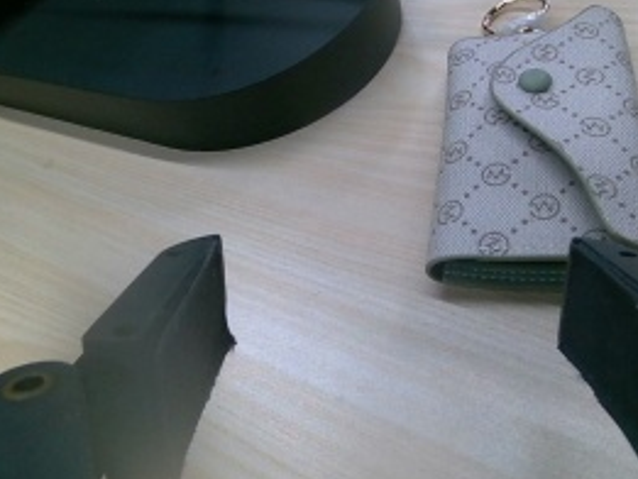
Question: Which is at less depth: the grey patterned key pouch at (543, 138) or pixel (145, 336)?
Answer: Pixel (145, 336).

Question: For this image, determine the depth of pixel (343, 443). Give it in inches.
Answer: ~5.8in.

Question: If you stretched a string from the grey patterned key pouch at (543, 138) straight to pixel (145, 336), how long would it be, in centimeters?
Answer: ~13.1cm.

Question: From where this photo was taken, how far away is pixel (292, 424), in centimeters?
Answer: ~15.6cm.

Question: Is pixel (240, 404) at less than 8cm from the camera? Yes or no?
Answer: No.

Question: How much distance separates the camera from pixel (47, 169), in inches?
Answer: ~10.3in.

